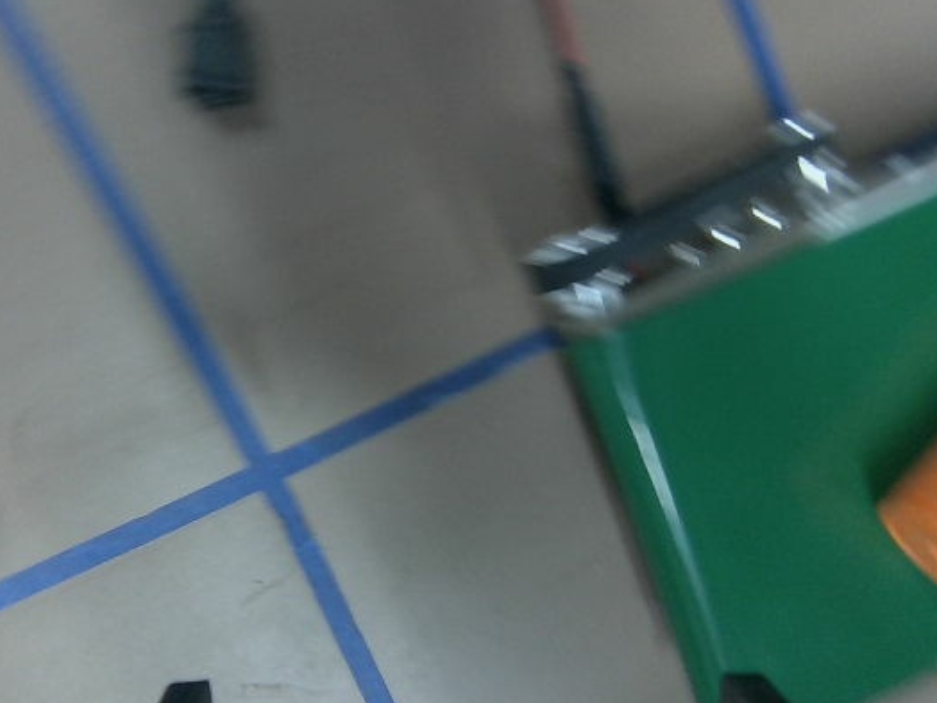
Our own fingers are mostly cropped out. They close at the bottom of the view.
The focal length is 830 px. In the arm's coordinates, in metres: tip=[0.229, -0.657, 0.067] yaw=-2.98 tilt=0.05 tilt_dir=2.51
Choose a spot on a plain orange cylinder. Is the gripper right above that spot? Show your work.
Plain orange cylinder: at (920, 512)
Where the gripper would land: (418, 497)
Error right in the image ≈ 0.160 m
Error up in the image ≈ 0.000 m
Image right, in the arm's axes = (cos(yaw), sin(yaw)) = (cos(-2.98), sin(-2.98)) = (-0.987, -0.161)
Image up, in the arm's axes = (-sin(yaw), cos(yaw)) = (0.161, -0.987)
Move = error right × image right + error up × image up = 0.160 × (-0.987, -0.161) + 0.000 × (0.161, -0.987) = (-0.158, -0.026) m
Goal = tip + move = (0.229, -0.657) + (-0.158, -0.026) = (0.071, -0.683) m
Distance to move = √((-0.158)² + (-0.026)²) = 0.160 m
Lined up (within 0.02 m)? 0.160 ≥ 0.02, so no
